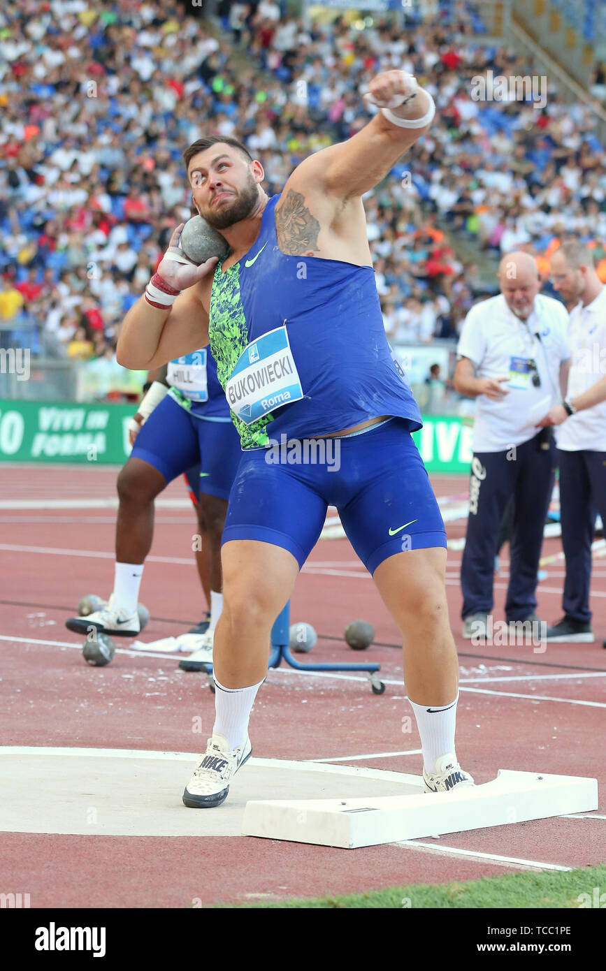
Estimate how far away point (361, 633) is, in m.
16.547
